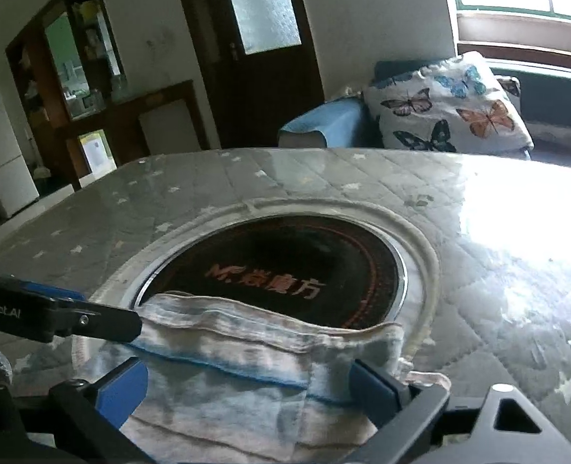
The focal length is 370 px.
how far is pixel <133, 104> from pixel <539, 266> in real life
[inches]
92.6in
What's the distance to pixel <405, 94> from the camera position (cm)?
142.4cm
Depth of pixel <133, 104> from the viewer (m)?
2.122m
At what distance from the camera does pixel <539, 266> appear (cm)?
25.4cm
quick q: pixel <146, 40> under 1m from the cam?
no
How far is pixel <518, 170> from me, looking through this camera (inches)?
16.4in
